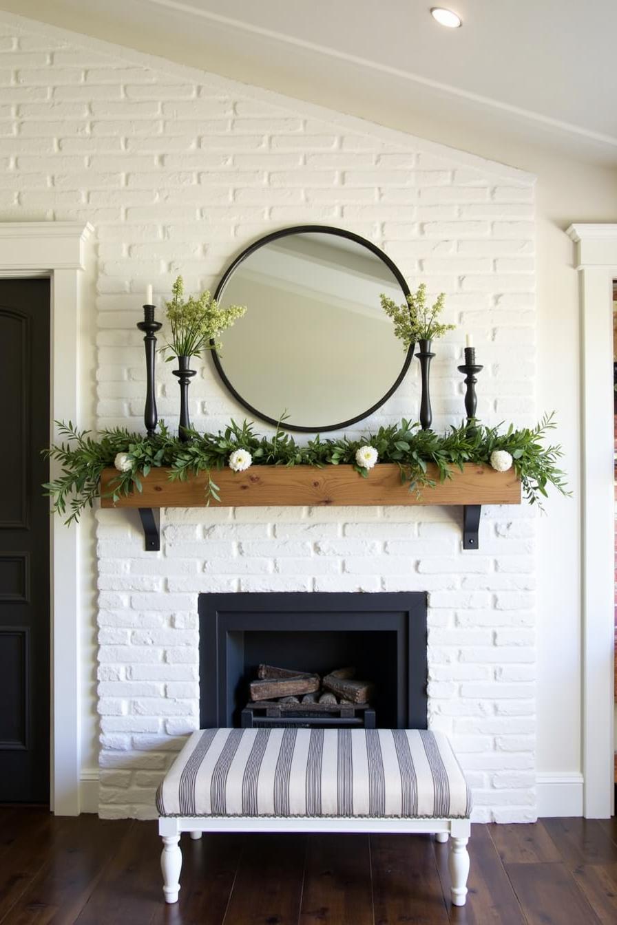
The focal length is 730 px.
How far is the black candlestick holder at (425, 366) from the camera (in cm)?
249.6
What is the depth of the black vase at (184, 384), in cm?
249.0
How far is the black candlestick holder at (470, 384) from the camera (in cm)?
249.6
